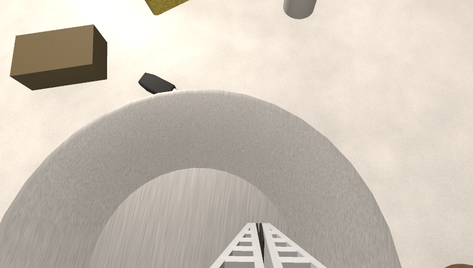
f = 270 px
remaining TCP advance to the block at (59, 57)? 44 mm
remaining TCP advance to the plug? 47 mm
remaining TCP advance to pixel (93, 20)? 80 mm
